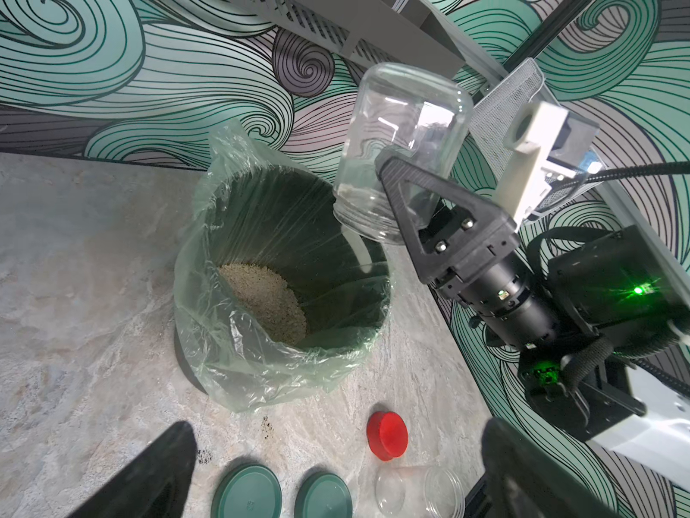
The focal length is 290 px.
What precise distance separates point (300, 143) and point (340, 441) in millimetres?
550

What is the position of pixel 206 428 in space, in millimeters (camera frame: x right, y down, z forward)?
(-182, 208, 373)

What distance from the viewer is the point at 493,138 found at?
65.3cm

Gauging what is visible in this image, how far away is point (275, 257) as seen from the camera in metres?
0.440

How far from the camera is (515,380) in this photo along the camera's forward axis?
2.380 feet

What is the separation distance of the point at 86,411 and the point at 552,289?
488 millimetres

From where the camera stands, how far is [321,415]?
1.525ft

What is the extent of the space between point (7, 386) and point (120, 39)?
0.404 m

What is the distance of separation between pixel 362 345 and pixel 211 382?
13.3 cm

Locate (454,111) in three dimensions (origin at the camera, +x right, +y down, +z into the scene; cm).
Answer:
(7.4, -9.3, 19.9)

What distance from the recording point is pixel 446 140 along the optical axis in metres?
0.204

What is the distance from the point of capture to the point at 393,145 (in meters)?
0.202

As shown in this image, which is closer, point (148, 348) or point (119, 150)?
point (148, 348)

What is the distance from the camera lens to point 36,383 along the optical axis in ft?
1.004

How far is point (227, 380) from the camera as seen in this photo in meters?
0.240

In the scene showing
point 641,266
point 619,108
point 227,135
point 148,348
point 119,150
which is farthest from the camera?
point 619,108

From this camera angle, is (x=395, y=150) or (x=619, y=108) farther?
(x=619, y=108)

